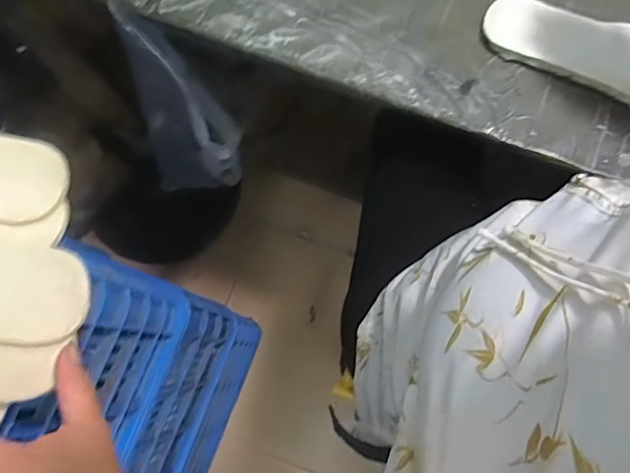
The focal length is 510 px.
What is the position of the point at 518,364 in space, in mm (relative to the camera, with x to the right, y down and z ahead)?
(93, 58, 225)

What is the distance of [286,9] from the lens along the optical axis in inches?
21.98

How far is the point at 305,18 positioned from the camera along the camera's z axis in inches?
21.89

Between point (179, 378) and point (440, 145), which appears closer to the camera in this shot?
point (440, 145)

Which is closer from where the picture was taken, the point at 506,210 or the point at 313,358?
the point at 506,210

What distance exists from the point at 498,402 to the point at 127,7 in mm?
567

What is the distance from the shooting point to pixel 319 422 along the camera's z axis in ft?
3.897

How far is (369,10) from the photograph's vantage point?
0.551 m

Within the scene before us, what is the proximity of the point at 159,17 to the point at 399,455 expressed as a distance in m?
0.498

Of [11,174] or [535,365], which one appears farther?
[11,174]

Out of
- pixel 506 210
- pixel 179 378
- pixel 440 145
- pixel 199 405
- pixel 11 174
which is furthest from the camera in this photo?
pixel 199 405

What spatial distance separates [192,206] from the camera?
1281 millimetres

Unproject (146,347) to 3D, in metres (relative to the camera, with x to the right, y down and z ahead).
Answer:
(-0.198, 0.132, 0.621)

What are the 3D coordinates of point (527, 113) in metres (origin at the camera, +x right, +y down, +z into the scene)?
(0.218, -0.126, 0.505)

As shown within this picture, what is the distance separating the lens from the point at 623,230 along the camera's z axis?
0.801 feet

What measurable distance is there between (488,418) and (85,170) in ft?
3.291

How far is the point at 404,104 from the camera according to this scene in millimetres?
527

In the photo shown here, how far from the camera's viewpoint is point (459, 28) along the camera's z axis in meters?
0.540

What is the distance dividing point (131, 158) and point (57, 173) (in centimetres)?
78.3

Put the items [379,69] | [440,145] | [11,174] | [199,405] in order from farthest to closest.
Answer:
[199,405], [440,145], [379,69], [11,174]

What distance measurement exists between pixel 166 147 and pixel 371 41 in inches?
17.43

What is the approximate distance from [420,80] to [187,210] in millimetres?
877

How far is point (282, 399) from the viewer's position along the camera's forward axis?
1.185 metres
